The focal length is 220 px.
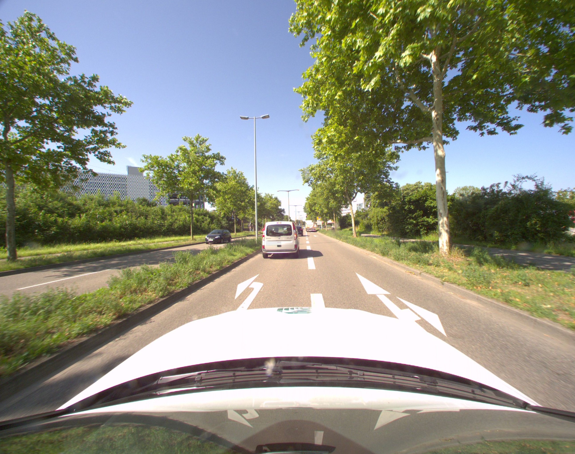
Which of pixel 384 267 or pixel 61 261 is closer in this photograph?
pixel 384 267

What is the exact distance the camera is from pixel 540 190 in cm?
1199

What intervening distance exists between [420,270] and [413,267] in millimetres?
566

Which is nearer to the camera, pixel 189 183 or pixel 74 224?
pixel 189 183

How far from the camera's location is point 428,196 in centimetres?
2180

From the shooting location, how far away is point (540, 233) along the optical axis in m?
11.5

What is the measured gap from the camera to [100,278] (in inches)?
275

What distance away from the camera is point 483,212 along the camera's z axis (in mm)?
13278

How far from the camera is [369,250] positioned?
11.5m

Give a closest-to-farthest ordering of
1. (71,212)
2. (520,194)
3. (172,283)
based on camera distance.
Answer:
(172,283), (520,194), (71,212)

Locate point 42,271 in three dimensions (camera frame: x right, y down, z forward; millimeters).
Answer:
(-9619, 1751, 8312)

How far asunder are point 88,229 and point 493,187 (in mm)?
38010

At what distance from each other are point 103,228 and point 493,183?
3727cm

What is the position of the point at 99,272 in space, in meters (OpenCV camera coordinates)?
(-7.18, 1.71, 8.04)

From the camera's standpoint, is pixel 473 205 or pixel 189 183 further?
pixel 189 183

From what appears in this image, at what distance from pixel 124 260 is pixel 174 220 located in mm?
33427

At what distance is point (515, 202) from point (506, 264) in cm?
789

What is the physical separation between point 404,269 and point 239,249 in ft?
24.0

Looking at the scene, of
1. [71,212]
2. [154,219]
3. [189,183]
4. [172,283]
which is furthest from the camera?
[154,219]

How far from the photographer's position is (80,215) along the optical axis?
2649 cm

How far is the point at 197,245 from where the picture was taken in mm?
20567

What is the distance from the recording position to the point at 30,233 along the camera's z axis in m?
18.8

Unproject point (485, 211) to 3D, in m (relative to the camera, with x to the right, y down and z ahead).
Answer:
(13.25, -0.97, 14.70)
